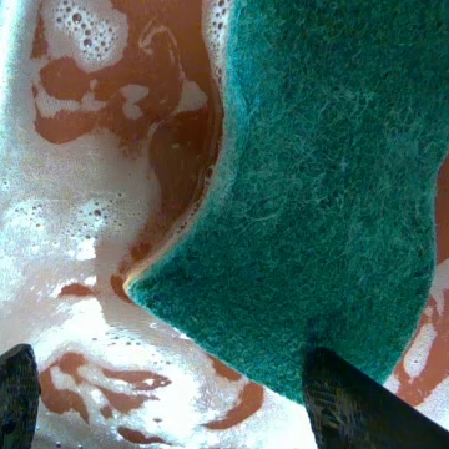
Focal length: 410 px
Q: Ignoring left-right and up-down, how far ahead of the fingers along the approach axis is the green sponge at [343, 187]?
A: 16 mm
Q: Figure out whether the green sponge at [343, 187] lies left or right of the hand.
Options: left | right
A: right
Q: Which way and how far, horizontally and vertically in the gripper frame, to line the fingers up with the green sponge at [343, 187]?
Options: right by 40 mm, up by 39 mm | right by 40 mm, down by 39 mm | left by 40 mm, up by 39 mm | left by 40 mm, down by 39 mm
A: right by 40 mm, up by 39 mm
